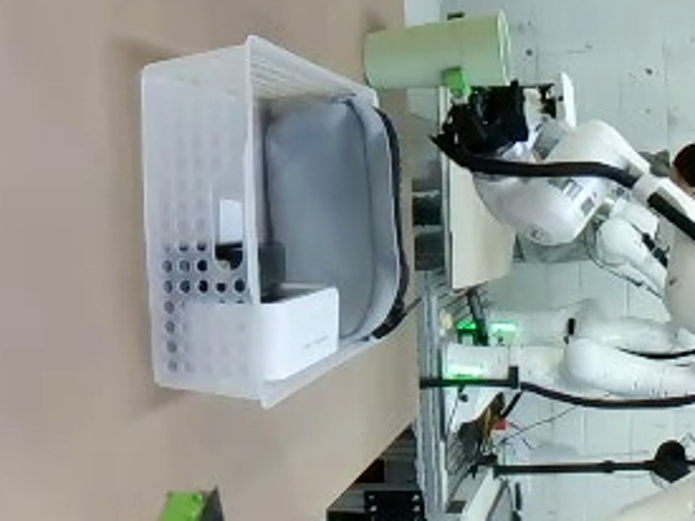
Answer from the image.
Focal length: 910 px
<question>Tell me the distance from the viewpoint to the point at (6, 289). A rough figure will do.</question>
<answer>Maybe 41 cm.</answer>
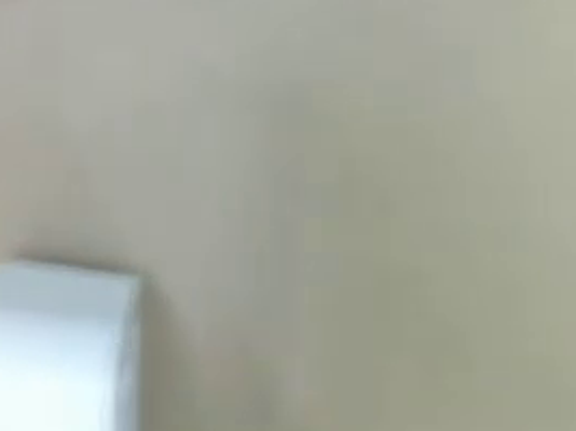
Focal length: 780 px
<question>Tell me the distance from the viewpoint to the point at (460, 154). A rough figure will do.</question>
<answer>Maybe 25 cm.</answer>
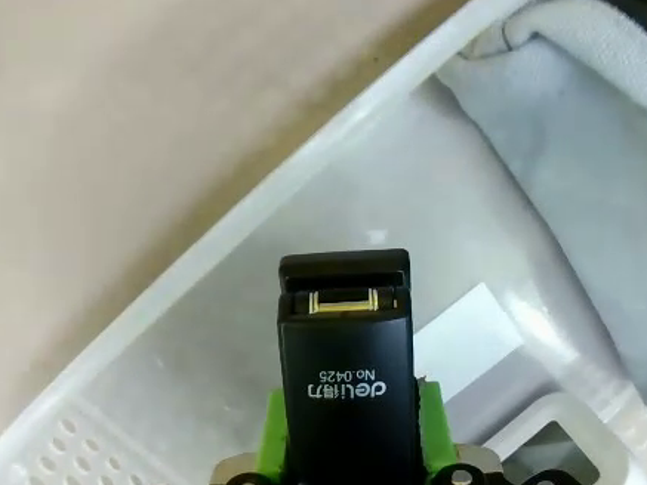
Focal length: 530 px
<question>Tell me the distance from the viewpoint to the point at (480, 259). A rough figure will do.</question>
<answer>Maybe 20 cm.</answer>
